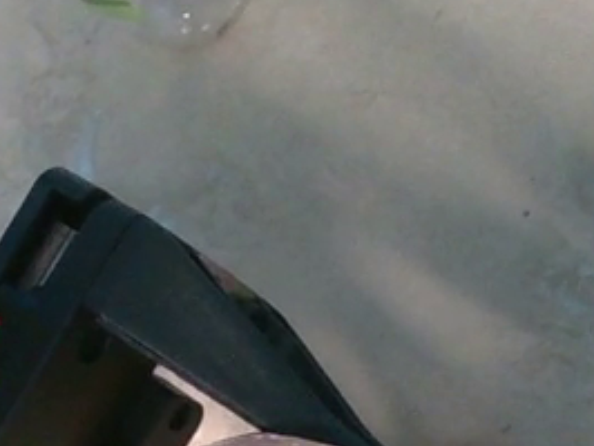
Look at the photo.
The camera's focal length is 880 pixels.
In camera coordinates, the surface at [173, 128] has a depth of thirty-six centimetres.
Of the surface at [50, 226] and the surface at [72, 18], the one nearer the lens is the surface at [50, 226].
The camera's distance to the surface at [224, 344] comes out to sixteen centimetres.
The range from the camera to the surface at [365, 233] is thirty-one centimetres.
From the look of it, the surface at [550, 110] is thirty centimetres from the camera.
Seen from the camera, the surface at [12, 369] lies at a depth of sixteen centimetres.
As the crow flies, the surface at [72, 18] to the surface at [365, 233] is eighteen centimetres.
